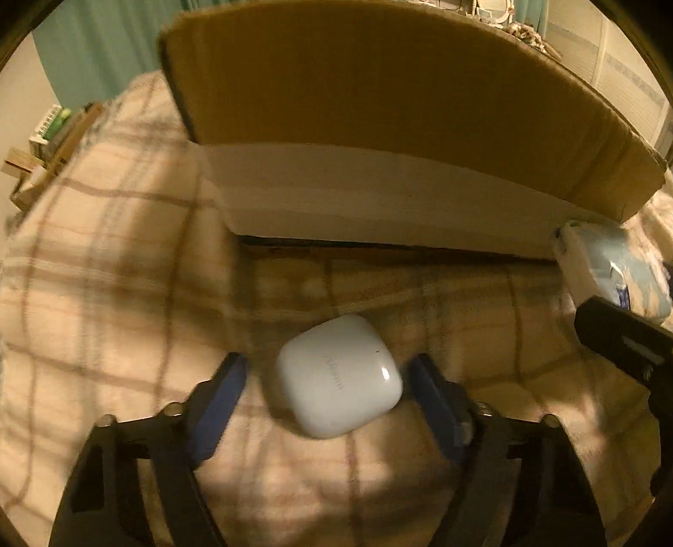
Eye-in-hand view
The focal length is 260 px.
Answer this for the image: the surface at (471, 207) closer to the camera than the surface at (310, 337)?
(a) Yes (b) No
a
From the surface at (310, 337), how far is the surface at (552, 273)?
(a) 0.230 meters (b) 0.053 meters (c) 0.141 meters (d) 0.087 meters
c
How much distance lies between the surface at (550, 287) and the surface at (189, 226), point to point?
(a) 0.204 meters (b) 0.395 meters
a
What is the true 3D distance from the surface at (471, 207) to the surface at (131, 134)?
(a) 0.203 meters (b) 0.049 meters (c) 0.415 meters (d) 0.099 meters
a
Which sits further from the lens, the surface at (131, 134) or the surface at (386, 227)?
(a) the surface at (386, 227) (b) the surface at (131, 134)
b
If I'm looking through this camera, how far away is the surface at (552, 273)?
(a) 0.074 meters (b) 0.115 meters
b
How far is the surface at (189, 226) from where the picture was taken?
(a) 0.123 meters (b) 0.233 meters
a
